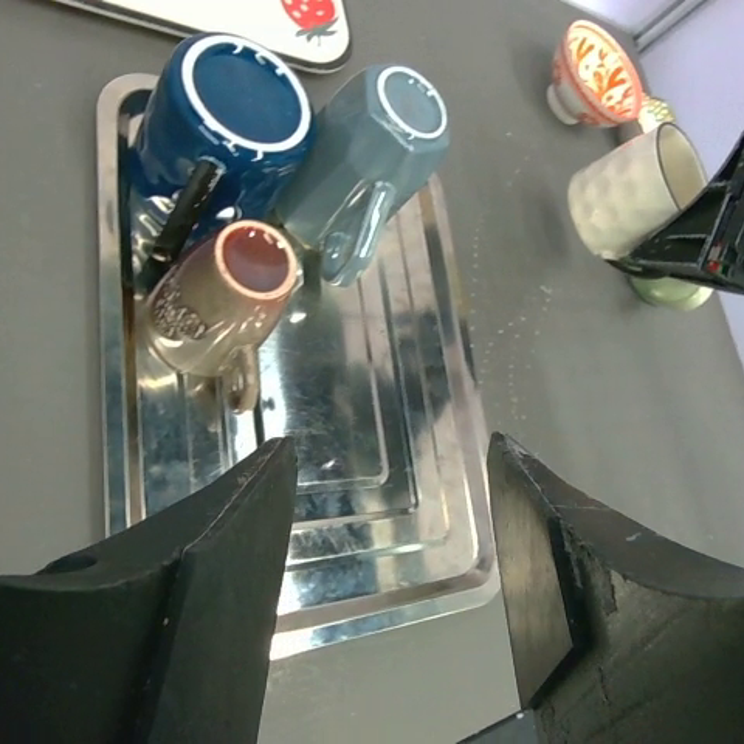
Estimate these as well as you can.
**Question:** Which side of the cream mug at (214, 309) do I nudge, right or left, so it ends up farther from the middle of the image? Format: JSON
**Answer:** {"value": "right"}

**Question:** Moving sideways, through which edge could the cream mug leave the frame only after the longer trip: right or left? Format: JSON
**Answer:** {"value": "right"}

